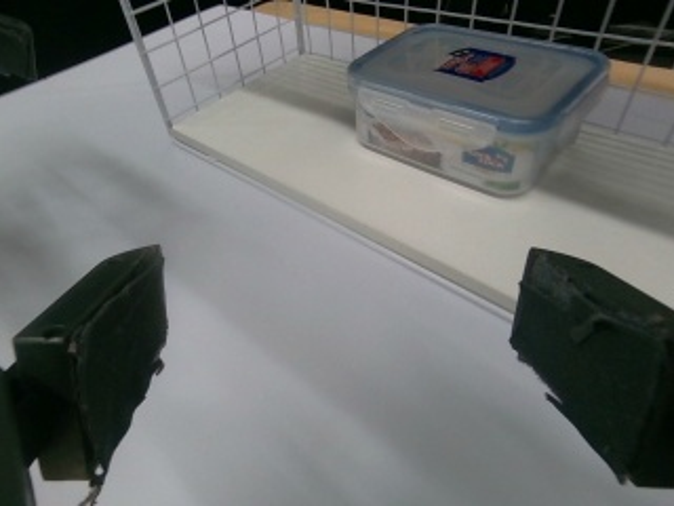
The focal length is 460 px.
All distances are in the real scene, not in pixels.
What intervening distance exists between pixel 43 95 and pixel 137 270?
473 mm

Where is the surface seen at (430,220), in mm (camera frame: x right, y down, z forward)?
(50, -18, 254)

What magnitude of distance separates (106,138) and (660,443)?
0.402 meters

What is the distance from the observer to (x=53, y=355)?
5.9cm

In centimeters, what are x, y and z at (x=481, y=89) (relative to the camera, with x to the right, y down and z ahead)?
(7.4, -8.5, 24.5)

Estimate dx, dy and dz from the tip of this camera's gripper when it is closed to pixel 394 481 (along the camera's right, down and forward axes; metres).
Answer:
(0.023, 0.079, 0.060)

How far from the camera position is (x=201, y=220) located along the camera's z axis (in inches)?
11.26

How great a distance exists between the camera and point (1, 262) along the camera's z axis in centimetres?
26.7

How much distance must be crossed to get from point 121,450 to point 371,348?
0.117m

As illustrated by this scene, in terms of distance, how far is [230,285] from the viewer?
24.5cm

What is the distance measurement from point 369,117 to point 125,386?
23.9 centimetres

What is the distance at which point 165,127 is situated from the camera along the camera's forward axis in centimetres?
37.4

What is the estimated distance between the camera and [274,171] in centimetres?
29.5

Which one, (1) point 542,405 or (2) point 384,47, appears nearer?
(1) point 542,405

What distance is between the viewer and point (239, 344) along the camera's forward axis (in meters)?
0.218

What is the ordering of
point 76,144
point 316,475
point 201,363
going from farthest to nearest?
point 76,144
point 201,363
point 316,475

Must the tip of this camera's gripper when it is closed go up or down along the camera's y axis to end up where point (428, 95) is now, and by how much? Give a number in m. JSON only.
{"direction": "up", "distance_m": 0.089}

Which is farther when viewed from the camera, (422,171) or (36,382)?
(422,171)

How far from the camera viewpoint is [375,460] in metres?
0.178

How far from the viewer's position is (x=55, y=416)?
6.1 cm

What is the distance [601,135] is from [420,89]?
12.9 centimetres

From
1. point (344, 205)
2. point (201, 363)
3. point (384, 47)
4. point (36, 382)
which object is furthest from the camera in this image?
point (384, 47)

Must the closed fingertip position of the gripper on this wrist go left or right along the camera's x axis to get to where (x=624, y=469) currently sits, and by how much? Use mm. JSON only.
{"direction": "right", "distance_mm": 44}

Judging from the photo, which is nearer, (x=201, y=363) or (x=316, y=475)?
(x=316, y=475)

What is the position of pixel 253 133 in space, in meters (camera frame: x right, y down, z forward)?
(-0.061, -0.086, 0.328)

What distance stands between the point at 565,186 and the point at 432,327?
4.64 inches

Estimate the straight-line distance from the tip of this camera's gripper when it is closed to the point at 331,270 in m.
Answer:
0.137
